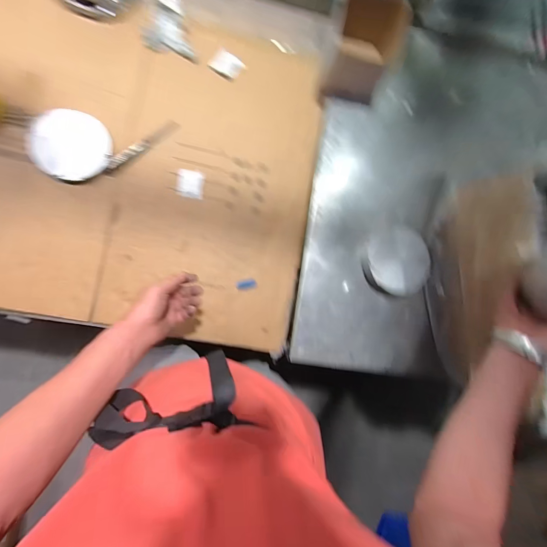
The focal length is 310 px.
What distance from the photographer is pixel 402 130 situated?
68.3 centimetres

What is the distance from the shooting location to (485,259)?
546 millimetres

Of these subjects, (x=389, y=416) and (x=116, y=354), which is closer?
(x=116, y=354)

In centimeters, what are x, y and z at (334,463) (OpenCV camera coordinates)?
(27.1, 84.3, 137.0)

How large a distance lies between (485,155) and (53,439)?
84.7cm

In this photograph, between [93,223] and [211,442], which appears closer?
[211,442]

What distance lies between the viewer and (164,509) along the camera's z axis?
0.250 m

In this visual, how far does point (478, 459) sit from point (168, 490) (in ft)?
1.203

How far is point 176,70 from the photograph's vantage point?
647 mm

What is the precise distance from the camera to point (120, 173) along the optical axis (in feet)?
2.076

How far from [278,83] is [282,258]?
38.2 centimetres

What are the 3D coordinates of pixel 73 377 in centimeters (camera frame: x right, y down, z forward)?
(-23.6, 12.3, 36.3)

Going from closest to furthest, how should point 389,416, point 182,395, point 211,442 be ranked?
point 211,442 → point 182,395 → point 389,416

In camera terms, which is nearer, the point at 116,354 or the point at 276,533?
the point at 276,533

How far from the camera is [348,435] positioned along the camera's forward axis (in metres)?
1.372

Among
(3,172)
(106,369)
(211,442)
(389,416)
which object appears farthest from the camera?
(389,416)

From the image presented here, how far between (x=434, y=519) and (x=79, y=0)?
104.2cm

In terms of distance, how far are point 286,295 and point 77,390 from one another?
425 millimetres

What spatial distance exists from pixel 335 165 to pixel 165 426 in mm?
587

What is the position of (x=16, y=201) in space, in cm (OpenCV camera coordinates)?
(-50.7, -14.2, 60.9)

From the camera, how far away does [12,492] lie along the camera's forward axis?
291 mm

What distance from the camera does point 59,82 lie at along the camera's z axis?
0.633m

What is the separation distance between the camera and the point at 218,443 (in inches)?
12.72
